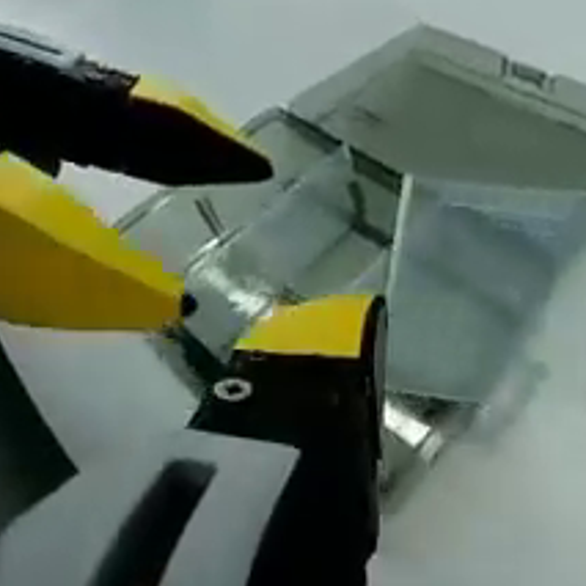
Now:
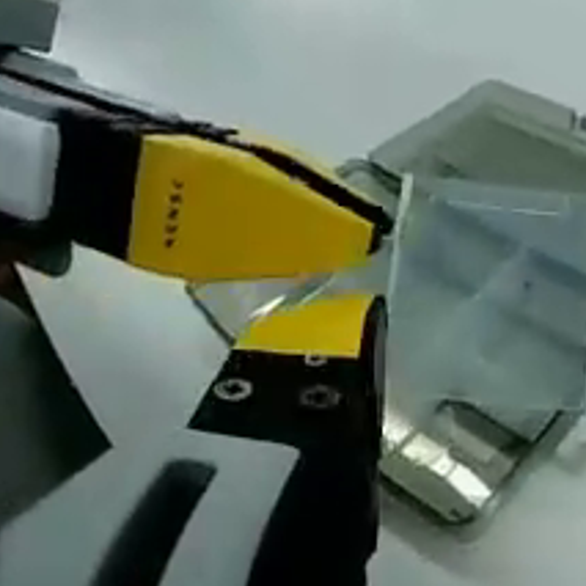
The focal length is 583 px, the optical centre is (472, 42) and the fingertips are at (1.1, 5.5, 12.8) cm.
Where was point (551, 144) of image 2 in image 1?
[480, 90]
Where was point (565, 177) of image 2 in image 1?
[491, 124]
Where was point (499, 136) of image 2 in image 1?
[425, 82]
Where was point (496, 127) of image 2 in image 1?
[423, 73]
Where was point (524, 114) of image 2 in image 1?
[453, 59]
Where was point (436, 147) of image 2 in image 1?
[357, 94]
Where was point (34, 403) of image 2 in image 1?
out of view
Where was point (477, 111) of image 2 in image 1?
[404, 57]
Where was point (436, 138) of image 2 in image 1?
[358, 86]
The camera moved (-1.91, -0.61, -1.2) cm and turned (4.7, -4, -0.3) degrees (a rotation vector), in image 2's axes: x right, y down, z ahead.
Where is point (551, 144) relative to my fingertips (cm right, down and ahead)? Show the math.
Same point in image 1: (480, 90)
Lens distortion: small
Corrected for the turn = (480, 90) rotated by (-4.7, 4, 0.3) degrees = (521, 139)
Parallax in x = 521 - 551 = -30 px
Pixels from centre = 521 - 472 = 49 px
Depth = (focal length * move right - pixels from centre * move ahead) / parallax = (583 * (-1.91) - 49 * (-1.2)) / (-30) = (-1113.53 - (-58.8)) / (-30) = -1054.73 / (-30) = 35.2 cm
Right of the camera ~ 4.8 cm
Down from the camera ~ 6.3 cm
Offset = (right, down, depth) - fingertips = (4.8, 6.3, 35.2) - (1.1, 5.5, 12.8) = (3.7, 0.8, 22.4) cm
Is that point where the fingertips would close? no
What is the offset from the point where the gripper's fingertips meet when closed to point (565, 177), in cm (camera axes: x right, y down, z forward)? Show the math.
Same point in image 1: (491, 124)
Lens distortion: small
Corrected for the turn = (491, 124) rotated by (-4.7, 4, 0.3) degrees = (532, 174)
Parallax in x = 532 - 565 = -33 px
Pixels from centre = 532 - 472 = 60 px
Depth = (focal length * move right - pixels from centre * move ahead) / parallax = (583 * (-1.91) - 60 * (-1.2)) / (-33) = (-1113.53 - (-72)) / (-33) = -1041.53 / (-33) = 31.6 cm
Right of the camera ~ 5.1 cm
Down from the camera ~ 7.5 cm
Offset = (right, down, depth) - fingertips = (5.1, 7.5, 31.6) - (1.1, 5.5, 12.8) = (4.0, 2.0, 18.8) cm
Is that point where the fingertips would close? no
